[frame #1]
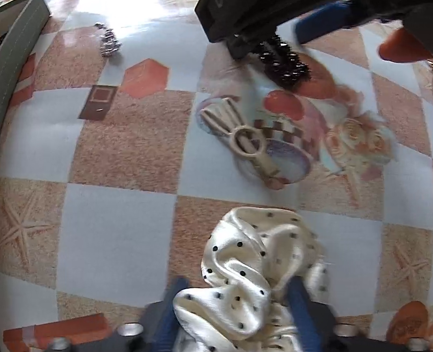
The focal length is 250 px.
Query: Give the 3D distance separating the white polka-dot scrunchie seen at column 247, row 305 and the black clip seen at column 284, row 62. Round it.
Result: I get 15 cm.
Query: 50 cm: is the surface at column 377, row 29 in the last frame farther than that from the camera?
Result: no
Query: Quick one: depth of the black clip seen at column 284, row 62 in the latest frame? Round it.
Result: It's roughly 15 cm from the lens.
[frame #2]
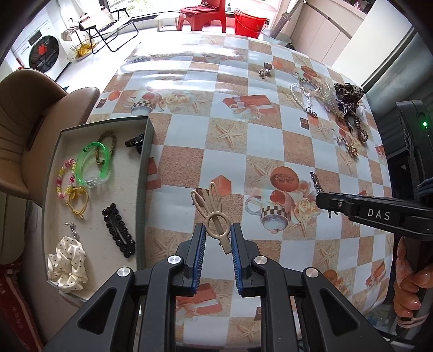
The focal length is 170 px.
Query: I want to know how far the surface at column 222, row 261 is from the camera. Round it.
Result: Around 22 cm.
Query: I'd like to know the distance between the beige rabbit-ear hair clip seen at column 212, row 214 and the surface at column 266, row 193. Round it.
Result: Around 14 cm, point to point.
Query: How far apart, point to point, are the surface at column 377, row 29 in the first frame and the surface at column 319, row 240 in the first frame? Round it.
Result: I'd say 24 cm.
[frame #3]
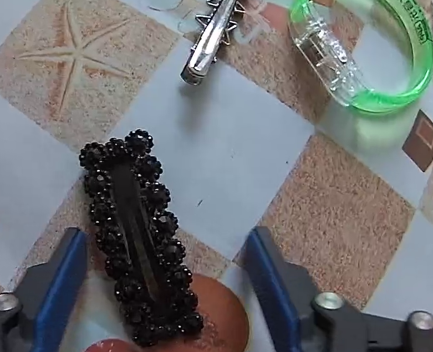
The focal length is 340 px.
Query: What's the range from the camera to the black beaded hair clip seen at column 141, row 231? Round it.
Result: The black beaded hair clip seen at column 141, row 231 sits about 12 cm away.
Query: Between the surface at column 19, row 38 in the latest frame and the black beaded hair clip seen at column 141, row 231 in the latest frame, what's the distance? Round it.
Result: Approximately 10 cm.
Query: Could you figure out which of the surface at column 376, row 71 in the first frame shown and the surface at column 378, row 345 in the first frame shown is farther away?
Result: It's the surface at column 376, row 71 in the first frame shown.
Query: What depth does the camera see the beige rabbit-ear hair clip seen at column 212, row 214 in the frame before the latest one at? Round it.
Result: Roughly 13 cm.
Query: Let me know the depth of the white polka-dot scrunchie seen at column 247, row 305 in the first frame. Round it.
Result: Close to 9 cm.
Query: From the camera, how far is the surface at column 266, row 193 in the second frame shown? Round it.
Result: It's 25 cm away.
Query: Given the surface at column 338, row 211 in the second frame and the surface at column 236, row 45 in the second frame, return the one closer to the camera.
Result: The surface at column 338, row 211 in the second frame, it seems.
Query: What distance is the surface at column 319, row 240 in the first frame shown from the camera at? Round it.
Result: About 13 cm.
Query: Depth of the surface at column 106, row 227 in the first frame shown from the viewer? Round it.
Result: The camera is 12 cm from the surface at column 106, row 227 in the first frame shown.
